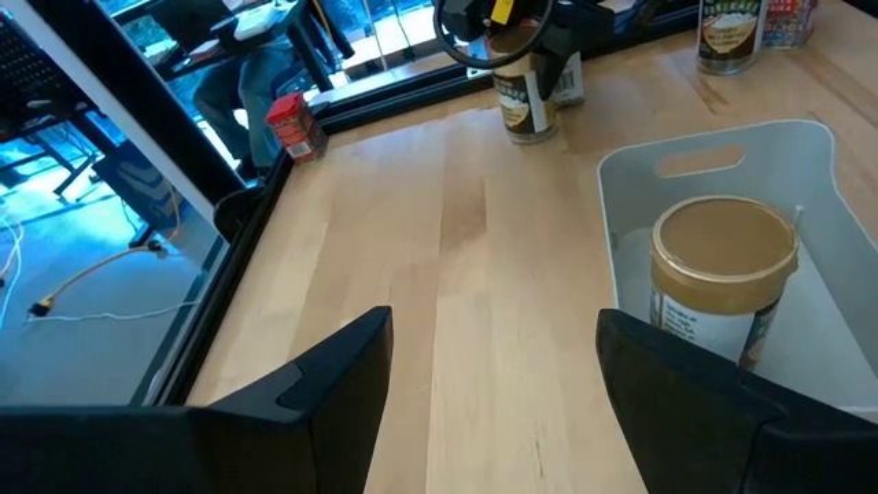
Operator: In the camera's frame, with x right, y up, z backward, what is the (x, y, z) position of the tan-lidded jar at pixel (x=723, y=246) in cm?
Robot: (12.8, 0.2, -20.2)
